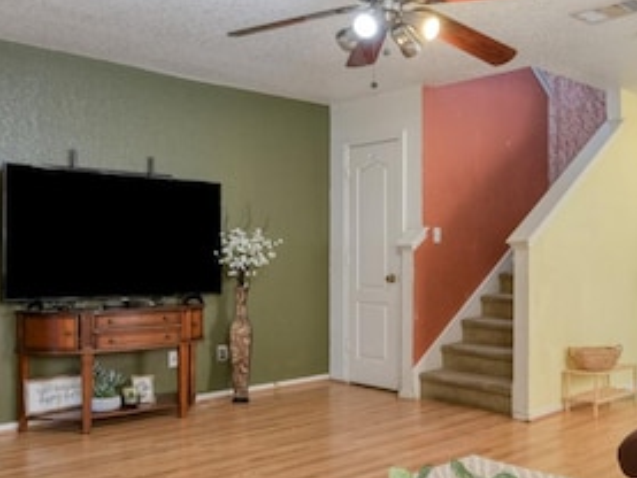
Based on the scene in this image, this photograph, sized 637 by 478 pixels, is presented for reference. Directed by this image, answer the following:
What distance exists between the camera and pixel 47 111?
4.96m

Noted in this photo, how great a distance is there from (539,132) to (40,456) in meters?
5.09

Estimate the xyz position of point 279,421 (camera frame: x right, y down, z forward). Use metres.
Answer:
(-0.24, 1.26, 4.82)

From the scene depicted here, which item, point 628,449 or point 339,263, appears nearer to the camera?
point 628,449

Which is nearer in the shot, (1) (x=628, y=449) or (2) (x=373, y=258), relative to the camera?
(1) (x=628, y=449)

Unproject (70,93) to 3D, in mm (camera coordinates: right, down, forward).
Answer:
(-1643, -985, 5055)

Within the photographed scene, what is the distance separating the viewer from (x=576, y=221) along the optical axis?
510cm

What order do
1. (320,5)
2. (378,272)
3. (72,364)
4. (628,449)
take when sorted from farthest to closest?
(378,272), (72,364), (320,5), (628,449)

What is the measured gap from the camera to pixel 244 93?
5893 millimetres

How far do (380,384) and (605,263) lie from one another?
2.15m

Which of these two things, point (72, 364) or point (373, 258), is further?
point (373, 258)

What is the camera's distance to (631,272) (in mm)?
5636

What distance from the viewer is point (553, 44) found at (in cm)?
438

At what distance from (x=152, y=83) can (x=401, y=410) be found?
304 centimetres

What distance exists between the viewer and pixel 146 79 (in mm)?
5384

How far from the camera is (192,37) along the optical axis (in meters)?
4.55

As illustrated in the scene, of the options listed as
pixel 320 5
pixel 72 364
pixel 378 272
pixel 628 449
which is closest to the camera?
pixel 628 449

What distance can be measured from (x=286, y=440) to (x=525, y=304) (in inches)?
74.1

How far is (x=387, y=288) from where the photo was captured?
5.88 metres

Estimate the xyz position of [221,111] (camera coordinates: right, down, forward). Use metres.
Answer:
(-0.73, -1.01, 5.75)

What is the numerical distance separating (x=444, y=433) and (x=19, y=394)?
2.77 meters

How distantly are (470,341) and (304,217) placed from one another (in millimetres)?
1821

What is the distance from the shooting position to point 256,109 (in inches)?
234
